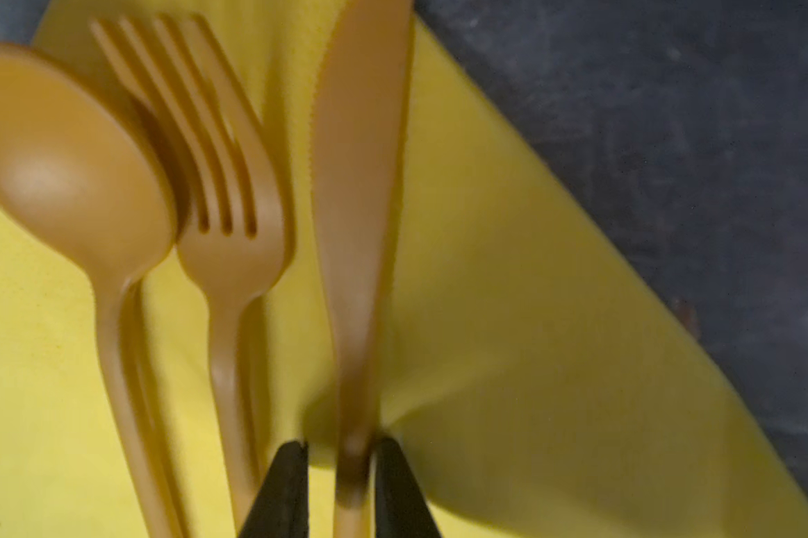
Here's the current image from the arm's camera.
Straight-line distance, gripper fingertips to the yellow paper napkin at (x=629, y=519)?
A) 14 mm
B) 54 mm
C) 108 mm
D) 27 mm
B

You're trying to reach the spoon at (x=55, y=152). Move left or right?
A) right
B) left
B

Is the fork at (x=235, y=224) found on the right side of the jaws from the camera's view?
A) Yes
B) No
B

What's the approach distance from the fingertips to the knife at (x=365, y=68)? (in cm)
0.9 cm.

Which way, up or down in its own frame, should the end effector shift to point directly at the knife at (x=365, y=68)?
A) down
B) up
B

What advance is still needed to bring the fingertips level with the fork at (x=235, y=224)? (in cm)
1.0 cm.

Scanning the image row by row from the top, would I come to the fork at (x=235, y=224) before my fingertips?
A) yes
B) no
A

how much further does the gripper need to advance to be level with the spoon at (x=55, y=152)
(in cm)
1.1 cm.

